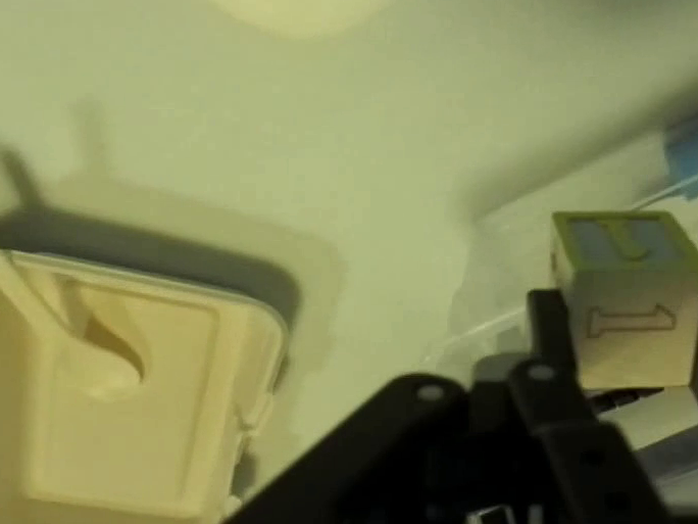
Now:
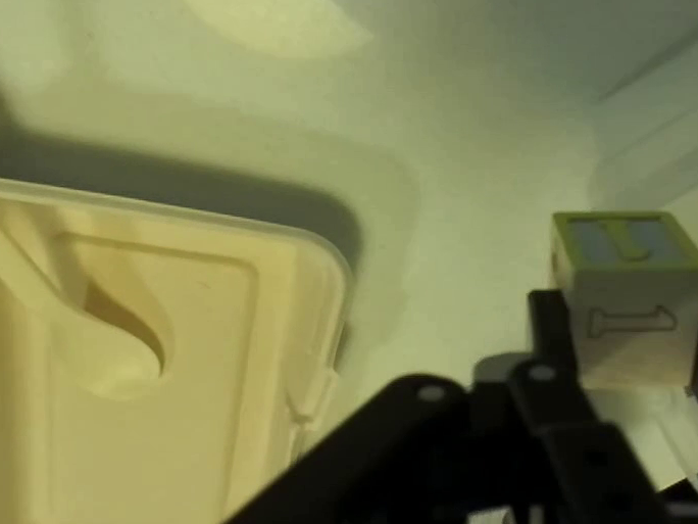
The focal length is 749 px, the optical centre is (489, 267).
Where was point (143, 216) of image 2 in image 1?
[133, 284]
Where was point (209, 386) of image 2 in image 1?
[177, 393]
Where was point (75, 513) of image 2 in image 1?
[66, 478]
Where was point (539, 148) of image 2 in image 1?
[438, 243]
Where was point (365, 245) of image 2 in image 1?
[302, 302]
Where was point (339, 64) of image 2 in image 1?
[287, 178]
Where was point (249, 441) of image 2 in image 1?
[206, 435]
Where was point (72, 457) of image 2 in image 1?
[67, 437]
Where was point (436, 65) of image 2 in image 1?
[360, 183]
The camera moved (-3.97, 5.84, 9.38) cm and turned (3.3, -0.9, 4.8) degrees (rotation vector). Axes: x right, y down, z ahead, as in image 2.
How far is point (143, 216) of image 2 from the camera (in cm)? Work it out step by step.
Match in image 1: (133, 284)
Lens distortion: small
Corrected for the turn = (133, 284) rotated by (-3.3, 0.9, -4.8) degrees = (150, 356)
Shift in y = 356 - 216 = 140 px
Pixels from centre = 356 - 267 = 89 px
Depth = (focal length * move down - pixels from centre * move ahead) / shift = (749 * 5.84 - 89 * 9.38) / 140 = (4374.16 - 834.82) / 140 = 3539.34 / 140 = 25.3 cm
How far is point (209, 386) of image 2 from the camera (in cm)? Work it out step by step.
Match in image 1: (177, 393)
Lens distortion: small
Corrected for the turn = (177, 393) rotated by (-3.3, 0.9, -4.8) degrees = (200, 462)
Shift in y = 462 - 386 = 76 px
Pixels from centre = 462 - 267 = 195 px
Depth = (focal length * move down - pixels from centre * move ahead) / shift = (749 * 5.84 - 195 * 9.38) / 76 = (4374.16 - 1829.1) / 76 = 2545.06 / 76 = 33.5 cm
